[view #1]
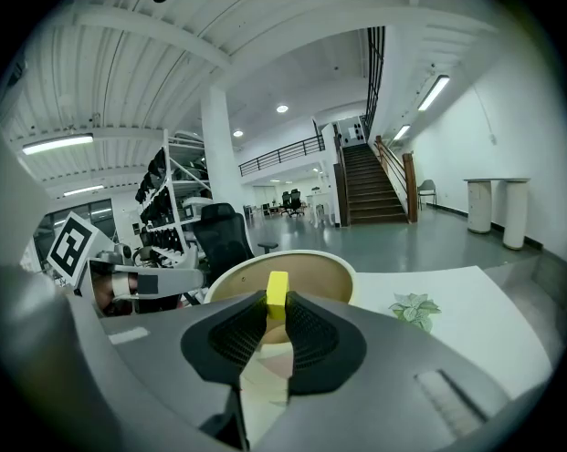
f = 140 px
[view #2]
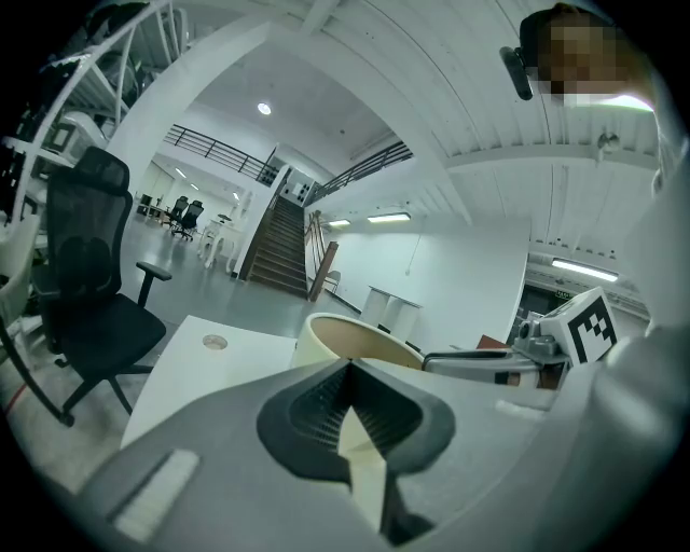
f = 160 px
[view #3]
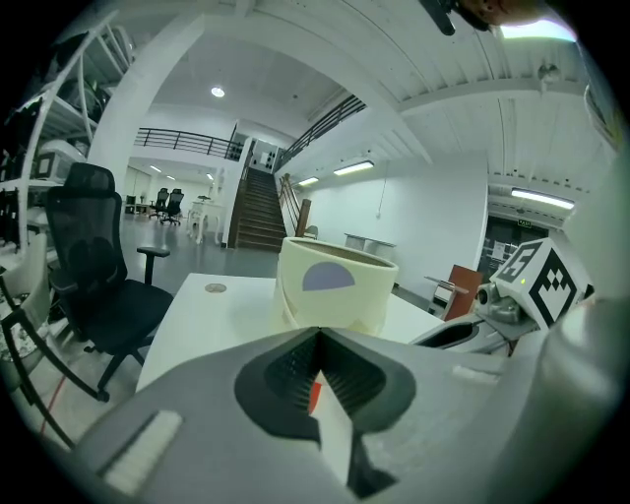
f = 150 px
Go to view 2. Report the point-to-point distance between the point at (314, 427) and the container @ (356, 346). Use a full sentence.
A string stretched from the point at (314, 427) to the container @ (356, 346) would measure 22 centimetres.

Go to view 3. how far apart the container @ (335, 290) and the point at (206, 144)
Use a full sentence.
Taking depth into account, the container @ (335, 290) and the point at (206, 144) are 703 centimetres apart.

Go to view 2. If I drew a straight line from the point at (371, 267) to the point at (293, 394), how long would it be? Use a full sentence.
The real-world distance between the point at (371, 267) and the point at (293, 394) is approximately 365 centimetres.

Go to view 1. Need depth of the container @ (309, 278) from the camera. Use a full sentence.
The camera depth at the container @ (309, 278) is 22 centimetres.

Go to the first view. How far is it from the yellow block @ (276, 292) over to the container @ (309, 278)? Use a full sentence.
A string stretched from the yellow block @ (276, 292) to the container @ (309, 278) would measure 13 centimetres.

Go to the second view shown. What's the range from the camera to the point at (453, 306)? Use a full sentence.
The point at (453, 306) has a depth from the camera of 219 centimetres.

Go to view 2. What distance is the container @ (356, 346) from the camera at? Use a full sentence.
Judging by eye, the container @ (356, 346) is 27 centimetres from the camera.

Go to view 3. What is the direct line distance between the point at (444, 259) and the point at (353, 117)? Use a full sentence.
Taking depth into account, the point at (444, 259) and the point at (353, 117) are 264 centimetres apart.

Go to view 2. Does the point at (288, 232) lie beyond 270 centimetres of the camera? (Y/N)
Y

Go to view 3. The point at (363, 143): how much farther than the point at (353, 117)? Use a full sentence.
The camera's distance to the point at (363, 143) is greater than its distance to the point at (353, 117) by 33 centimetres.

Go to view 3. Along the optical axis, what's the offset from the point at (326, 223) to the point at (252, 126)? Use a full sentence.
Subtracting the depth of the point at (326, 223) from that of the point at (252, 126) gives 69 centimetres.

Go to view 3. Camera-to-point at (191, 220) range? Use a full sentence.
Seen from the camera, the point at (191, 220) lies at a depth of 243 centimetres.

